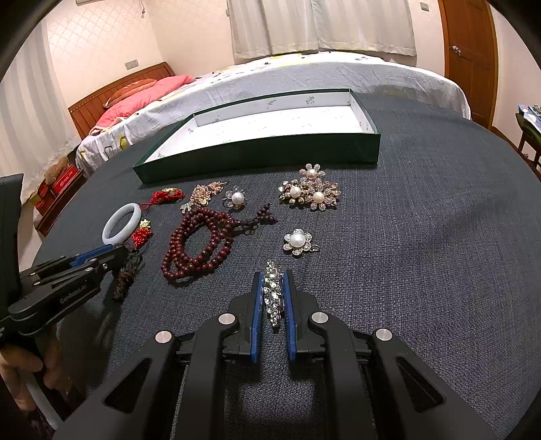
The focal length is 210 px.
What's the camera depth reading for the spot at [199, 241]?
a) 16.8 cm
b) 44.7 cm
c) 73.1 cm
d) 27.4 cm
a
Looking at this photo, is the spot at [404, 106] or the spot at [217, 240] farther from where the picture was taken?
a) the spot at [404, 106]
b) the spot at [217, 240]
a
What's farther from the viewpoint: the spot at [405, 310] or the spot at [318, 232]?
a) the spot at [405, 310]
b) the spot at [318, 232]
b
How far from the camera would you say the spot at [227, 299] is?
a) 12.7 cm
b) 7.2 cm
a
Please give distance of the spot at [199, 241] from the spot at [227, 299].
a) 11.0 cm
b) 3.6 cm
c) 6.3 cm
c
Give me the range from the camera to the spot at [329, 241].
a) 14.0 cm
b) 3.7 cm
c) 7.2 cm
a
